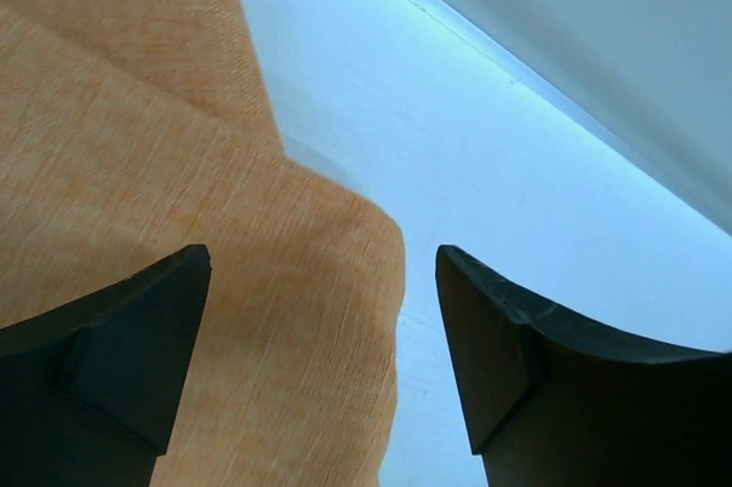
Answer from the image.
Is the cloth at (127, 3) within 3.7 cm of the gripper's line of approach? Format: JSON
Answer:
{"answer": false}
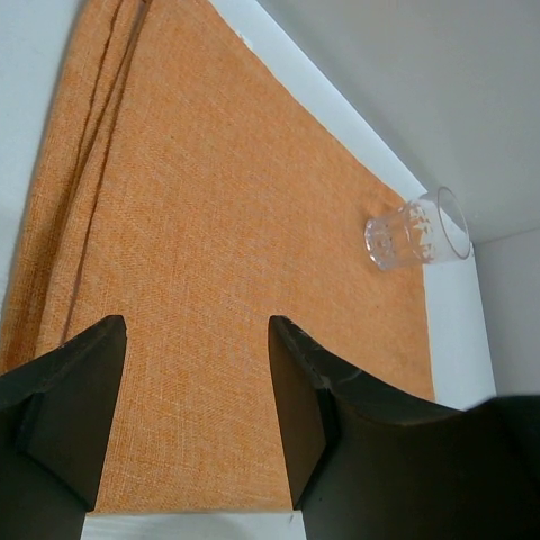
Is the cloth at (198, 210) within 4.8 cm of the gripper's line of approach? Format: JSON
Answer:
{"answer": false}
